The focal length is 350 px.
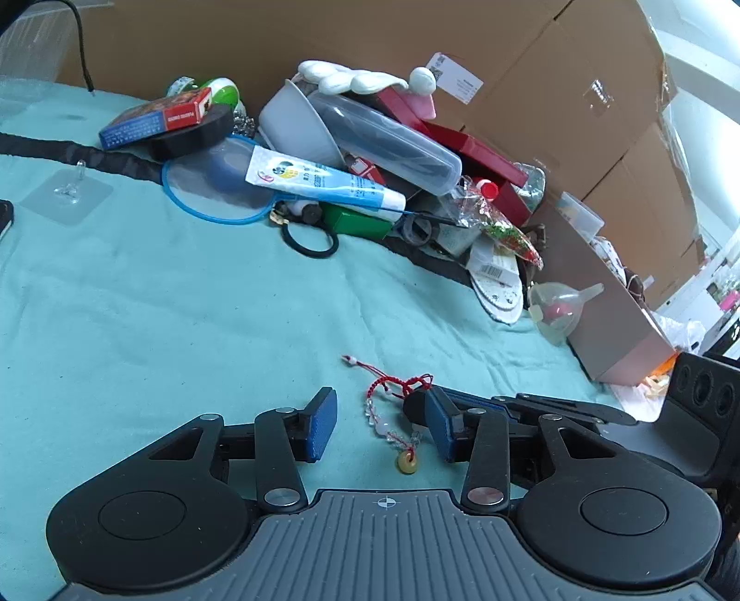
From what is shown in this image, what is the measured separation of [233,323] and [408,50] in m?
0.366

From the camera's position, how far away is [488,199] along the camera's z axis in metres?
0.322

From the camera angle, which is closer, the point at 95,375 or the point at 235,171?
the point at 95,375

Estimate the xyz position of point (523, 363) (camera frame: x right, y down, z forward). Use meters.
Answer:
(0.147, 0.052, 0.339)

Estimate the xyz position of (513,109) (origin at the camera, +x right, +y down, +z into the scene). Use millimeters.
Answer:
(188, -294, 412)

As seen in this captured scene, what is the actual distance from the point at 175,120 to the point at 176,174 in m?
0.043

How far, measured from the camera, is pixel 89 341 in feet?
0.367

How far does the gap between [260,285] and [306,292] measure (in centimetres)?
3.2

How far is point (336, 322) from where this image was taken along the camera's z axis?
0.713 feet

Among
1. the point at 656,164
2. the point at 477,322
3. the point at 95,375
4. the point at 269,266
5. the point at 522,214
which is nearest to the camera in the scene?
the point at 95,375

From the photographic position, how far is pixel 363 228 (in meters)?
0.306

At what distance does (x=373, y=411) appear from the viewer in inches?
7.18

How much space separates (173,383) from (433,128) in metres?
0.349

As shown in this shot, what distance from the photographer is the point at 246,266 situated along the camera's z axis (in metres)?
0.206

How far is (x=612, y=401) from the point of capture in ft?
1.415

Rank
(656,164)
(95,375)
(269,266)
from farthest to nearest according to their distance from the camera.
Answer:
1. (656,164)
2. (269,266)
3. (95,375)

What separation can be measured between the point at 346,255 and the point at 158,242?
14.7 cm

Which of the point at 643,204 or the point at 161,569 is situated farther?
the point at 643,204

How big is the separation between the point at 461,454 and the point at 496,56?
465mm

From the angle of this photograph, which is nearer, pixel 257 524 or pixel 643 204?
pixel 257 524

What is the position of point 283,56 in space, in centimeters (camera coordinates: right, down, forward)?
(-11.0, -28.4, 29.2)

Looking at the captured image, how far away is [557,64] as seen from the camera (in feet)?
1.160

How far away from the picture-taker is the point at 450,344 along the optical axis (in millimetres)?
278
